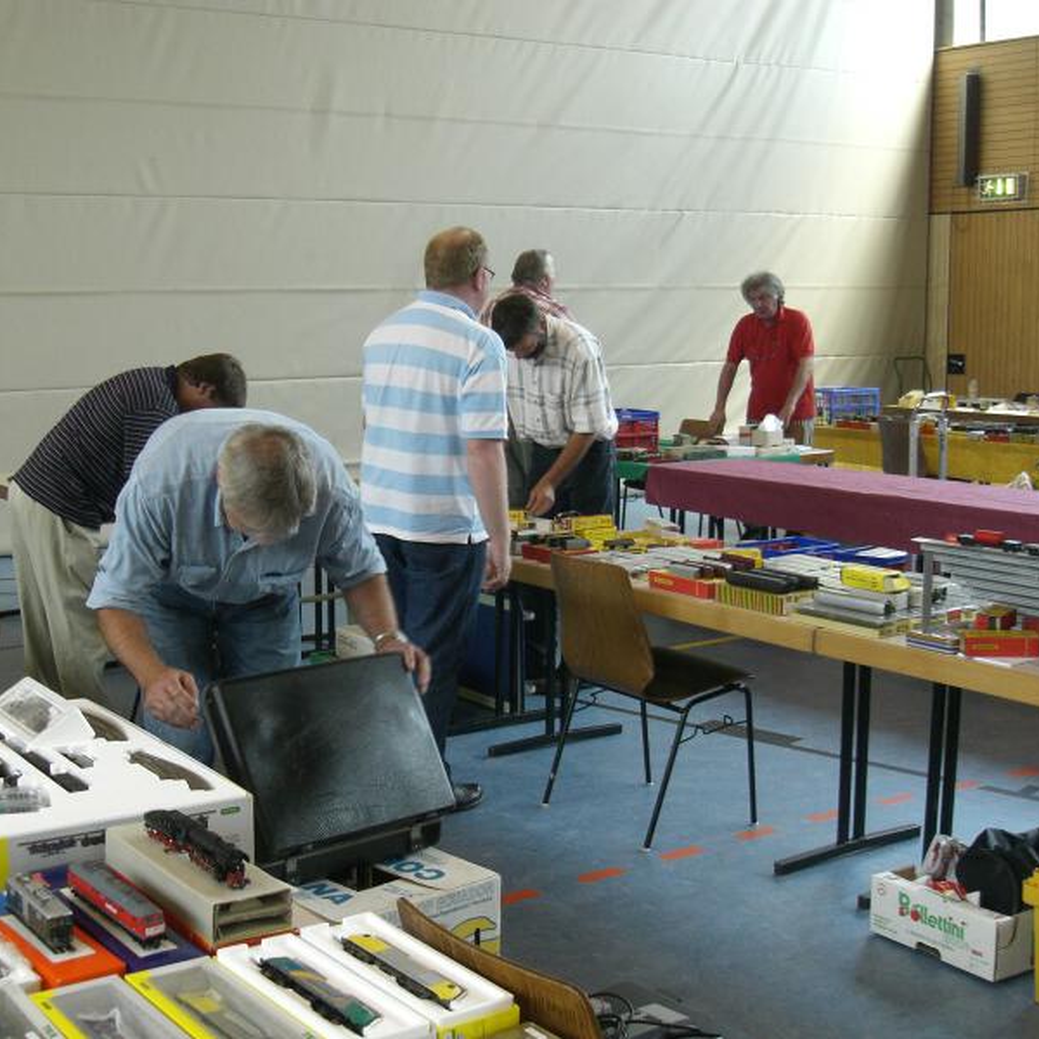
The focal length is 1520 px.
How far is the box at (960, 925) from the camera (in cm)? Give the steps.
Edges: (869, 896), (1033, 955)
Real size ≈ 42.1 cm
Size in the image = √((1033 - 869)² + (955 - 896)²) = 174 px
Distance = focal length × real size / size in the image = 1520 × 42.1 / 174 = 367.8 cm
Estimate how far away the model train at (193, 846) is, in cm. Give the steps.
Edges: (144, 814), (248, 878)
Real size ≈ 15.8 cm
Size in the image = √((248 - 144)² + (878 - 814)²) = 122 px
Distance = focal length × real size / size in the image = 1520 × 15.8 / 122 = 196.9 cm
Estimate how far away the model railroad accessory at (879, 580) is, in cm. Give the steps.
Edges: (839, 574), (910, 585)
Real size ≈ 18.3 cm
Size in the image = √((910 - 839)² + (585 - 574)²) = 72 px
Distance = focal length × real size / size in the image = 1520 × 18.3 / 72 = 386.3 cm
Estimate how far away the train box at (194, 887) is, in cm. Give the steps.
Edges: (104, 858), (293, 928)
Real size ≈ 26.1 cm
Size in the image = √((293 - 104)² + (928 - 858)²) = 202 px
Distance = focal length × real size / size in the image = 1520 × 26.1 / 202 = 196.4 cm
